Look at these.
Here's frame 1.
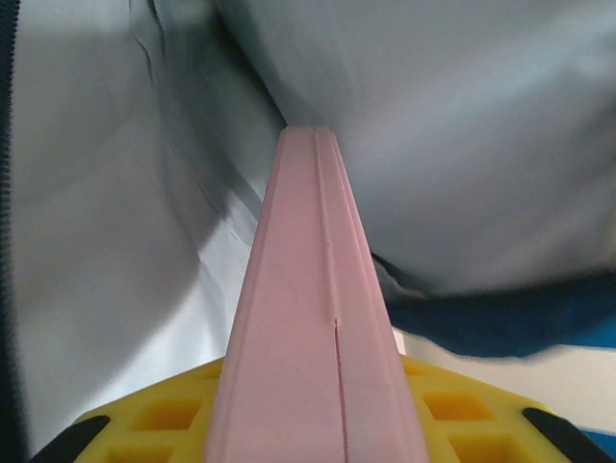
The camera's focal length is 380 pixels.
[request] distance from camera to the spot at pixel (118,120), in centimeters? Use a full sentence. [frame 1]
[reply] The z-distance from the camera to the spot at pixel (118,120) is 17.5 cm.
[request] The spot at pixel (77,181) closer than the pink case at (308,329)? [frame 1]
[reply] Nope.
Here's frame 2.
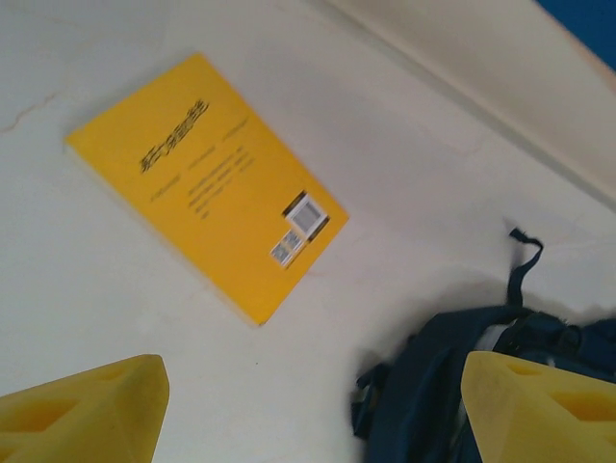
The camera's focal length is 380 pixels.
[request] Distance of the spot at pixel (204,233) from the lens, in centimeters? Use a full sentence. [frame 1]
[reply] The z-distance from the camera to the spot at pixel (204,233) is 22.5 cm.
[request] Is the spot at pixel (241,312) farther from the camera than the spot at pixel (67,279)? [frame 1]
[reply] Nope.
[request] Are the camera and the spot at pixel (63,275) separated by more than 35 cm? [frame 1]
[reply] Nope.
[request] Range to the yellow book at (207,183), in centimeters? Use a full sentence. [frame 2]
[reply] The yellow book at (207,183) lies at roughly 31.8 cm from the camera.
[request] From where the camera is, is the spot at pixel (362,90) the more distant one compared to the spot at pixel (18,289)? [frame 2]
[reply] Yep.
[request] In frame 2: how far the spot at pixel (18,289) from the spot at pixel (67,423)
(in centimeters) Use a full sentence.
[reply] Measured in 3D, the distance from the spot at pixel (18,289) to the spot at pixel (67,423) is 25.9 cm.
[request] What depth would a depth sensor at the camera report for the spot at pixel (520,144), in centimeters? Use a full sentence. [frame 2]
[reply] The distance from the camera to the spot at pixel (520,144) is 54.7 cm.
